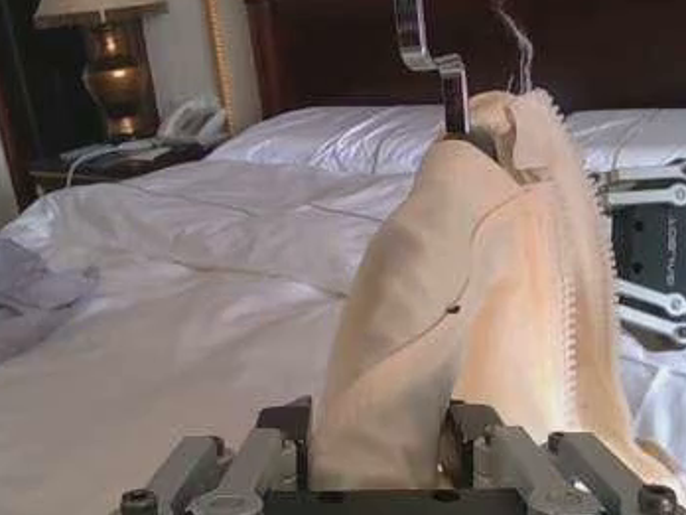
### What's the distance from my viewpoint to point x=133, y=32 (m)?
About 2.70 m

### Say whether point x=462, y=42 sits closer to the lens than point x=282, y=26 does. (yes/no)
Yes

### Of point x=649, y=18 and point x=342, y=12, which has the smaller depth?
Point x=649, y=18

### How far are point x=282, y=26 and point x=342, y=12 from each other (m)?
About 0.23 m

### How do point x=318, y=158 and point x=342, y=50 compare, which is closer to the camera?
Point x=318, y=158

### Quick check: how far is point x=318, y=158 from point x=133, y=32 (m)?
About 1.17 m

